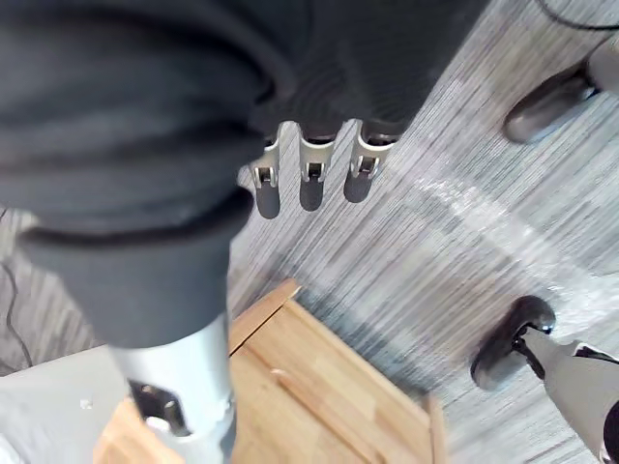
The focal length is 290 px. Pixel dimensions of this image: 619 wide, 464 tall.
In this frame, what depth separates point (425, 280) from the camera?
590 mm

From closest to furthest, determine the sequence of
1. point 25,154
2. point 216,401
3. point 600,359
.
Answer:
point 25,154 < point 216,401 < point 600,359

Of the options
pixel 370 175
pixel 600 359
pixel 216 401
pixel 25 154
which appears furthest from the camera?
pixel 600 359

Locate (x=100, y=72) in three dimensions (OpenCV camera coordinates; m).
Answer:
(-0.024, -0.020, 0.035)

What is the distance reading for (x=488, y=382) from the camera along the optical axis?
0.571 meters

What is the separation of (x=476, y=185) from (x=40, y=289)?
139.9 cm

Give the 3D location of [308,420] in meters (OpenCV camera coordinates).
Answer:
(0.010, 0.267, 0.441)

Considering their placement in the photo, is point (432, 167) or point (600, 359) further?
point (432, 167)

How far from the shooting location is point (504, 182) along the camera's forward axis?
0.513 metres

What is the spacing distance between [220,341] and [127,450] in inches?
13.44

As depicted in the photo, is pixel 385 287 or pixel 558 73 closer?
pixel 558 73

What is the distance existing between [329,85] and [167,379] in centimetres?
7.5

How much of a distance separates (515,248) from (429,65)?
0.592 meters

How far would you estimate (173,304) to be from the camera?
6.1 cm

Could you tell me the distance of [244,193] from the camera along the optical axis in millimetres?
65

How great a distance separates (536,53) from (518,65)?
0.090 ft

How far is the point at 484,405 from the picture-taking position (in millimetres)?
608

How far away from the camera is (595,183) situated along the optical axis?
470mm

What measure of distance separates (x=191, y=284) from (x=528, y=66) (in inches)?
24.80

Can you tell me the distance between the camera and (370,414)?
523 millimetres

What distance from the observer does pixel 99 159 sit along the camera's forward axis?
41mm

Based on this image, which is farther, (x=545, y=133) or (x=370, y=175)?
(x=545, y=133)

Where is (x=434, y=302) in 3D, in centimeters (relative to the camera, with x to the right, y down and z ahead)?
(27.0, 12.1, 59.3)
